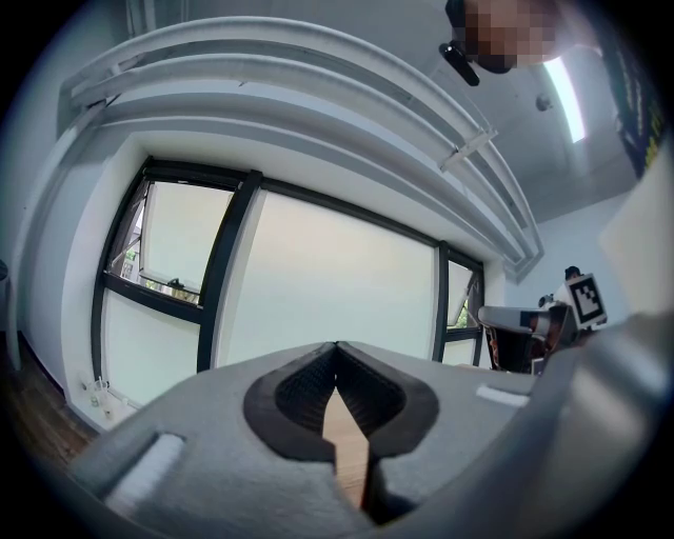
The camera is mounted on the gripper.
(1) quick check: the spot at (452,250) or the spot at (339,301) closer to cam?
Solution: The spot at (339,301)
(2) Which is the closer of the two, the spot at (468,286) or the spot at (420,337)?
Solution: The spot at (420,337)
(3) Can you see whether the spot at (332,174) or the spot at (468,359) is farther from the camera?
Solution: The spot at (468,359)
